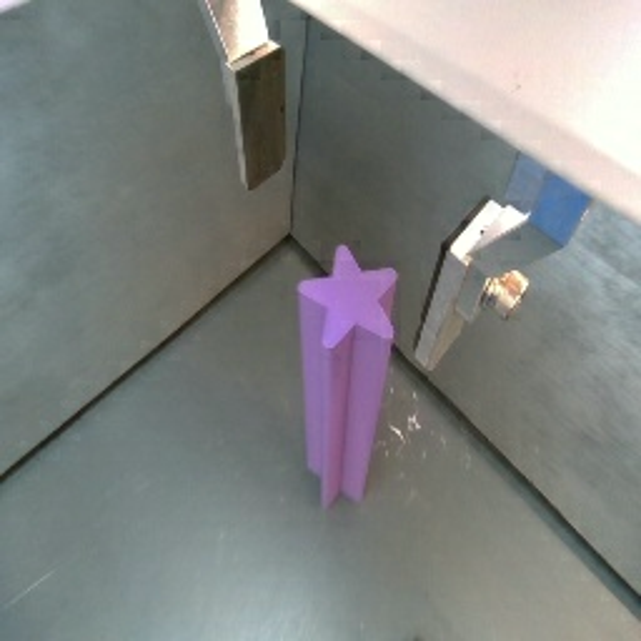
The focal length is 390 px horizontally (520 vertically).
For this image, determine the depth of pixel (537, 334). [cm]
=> 27.0 centimeters
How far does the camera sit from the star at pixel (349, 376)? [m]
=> 0.183 meters
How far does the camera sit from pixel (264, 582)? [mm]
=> 253 millimeters
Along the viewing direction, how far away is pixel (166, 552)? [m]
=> 0.262 meters
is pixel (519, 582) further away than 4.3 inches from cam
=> yes
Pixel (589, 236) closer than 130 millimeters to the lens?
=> no
